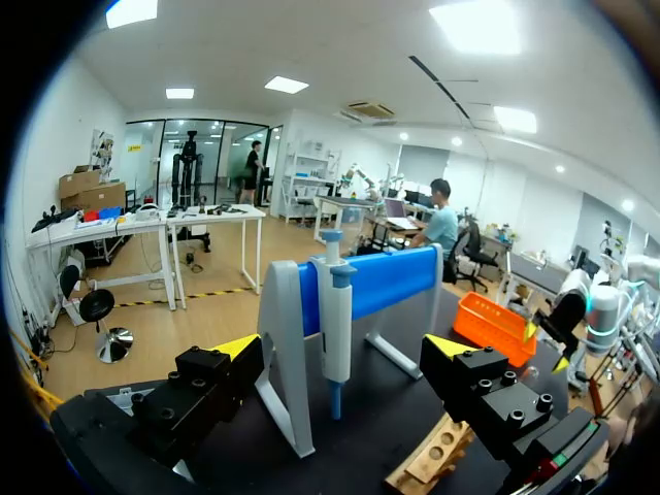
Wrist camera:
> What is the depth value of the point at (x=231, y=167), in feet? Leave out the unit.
15.3
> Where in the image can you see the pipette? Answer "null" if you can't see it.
(x=336, y=331)
